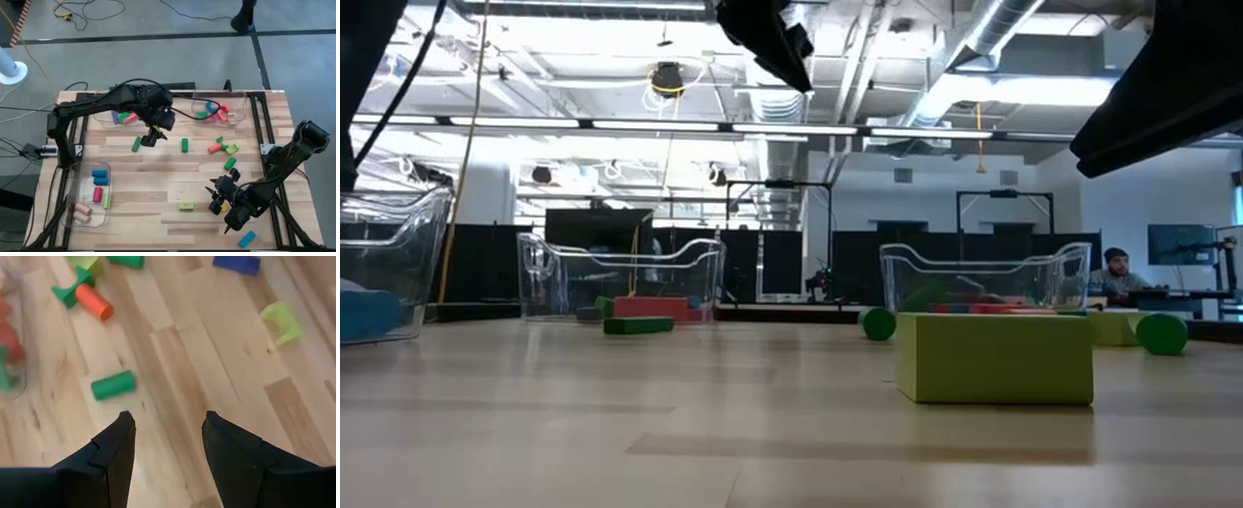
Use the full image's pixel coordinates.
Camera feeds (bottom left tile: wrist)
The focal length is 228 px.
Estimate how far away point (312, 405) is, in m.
0.34
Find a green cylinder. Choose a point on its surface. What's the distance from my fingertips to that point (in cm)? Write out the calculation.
Where the fingertips would meet: at (168, 424), depth ~ 11.0 cm
Green cylinder: at (112, 385), depth ~ 32.4 cm
Forward = object depth - fingertip depth = 32.4 - 11.0 = 21.4 cm
Right of the fingertips ~ -5.9 cm
Down from the fingertips ~ -1.8 cm
Distance = sqrt(forward**2 + right**2 + down**2) = sqrt(21.4**2 + (-5.9)**2 + (-1.8)**2) = 22.3 cm
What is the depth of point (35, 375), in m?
0.36
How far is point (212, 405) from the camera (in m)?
0.34
